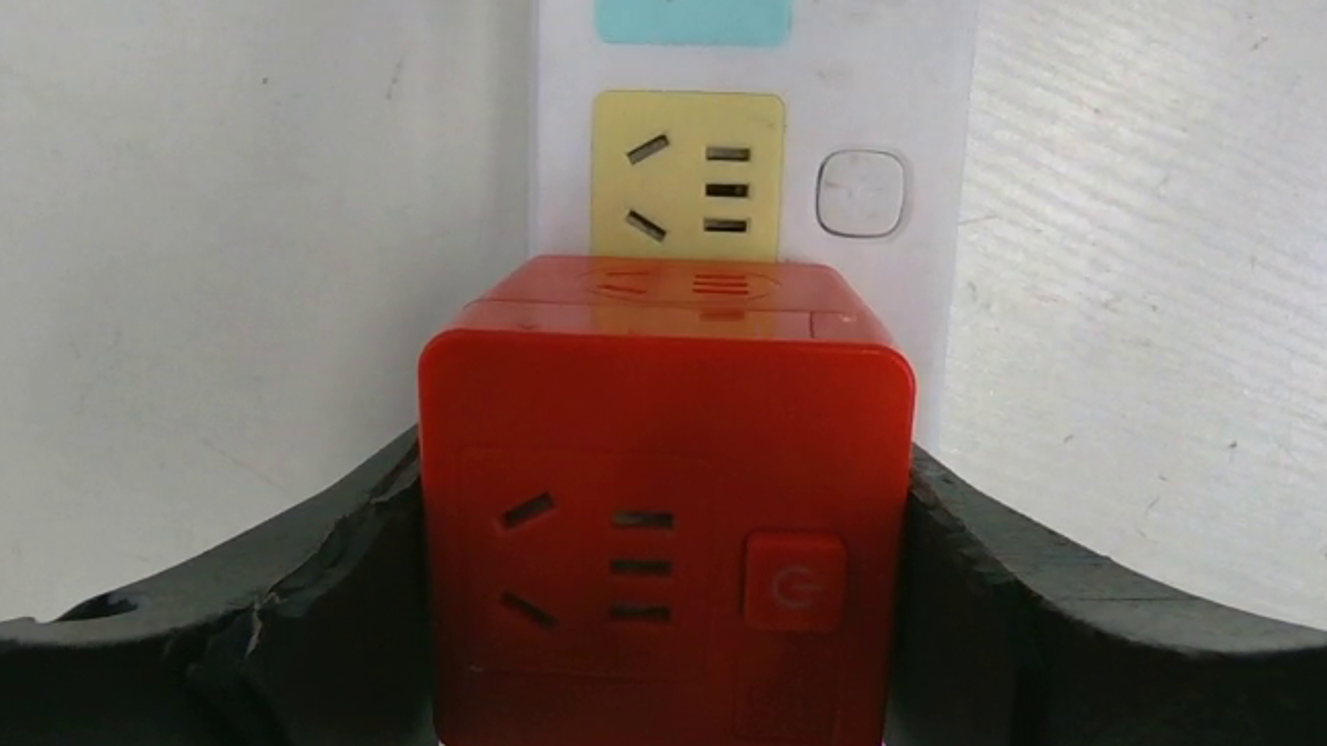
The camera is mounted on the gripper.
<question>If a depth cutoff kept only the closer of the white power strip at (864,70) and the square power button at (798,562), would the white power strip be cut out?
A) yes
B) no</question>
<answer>A)</answer>
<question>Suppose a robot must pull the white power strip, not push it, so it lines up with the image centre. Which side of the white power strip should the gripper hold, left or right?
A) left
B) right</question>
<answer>A)</answer>
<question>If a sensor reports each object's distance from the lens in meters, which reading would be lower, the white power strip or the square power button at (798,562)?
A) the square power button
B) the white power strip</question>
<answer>A)</answer>
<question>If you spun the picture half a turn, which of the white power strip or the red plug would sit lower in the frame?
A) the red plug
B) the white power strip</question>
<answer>B)</answer>
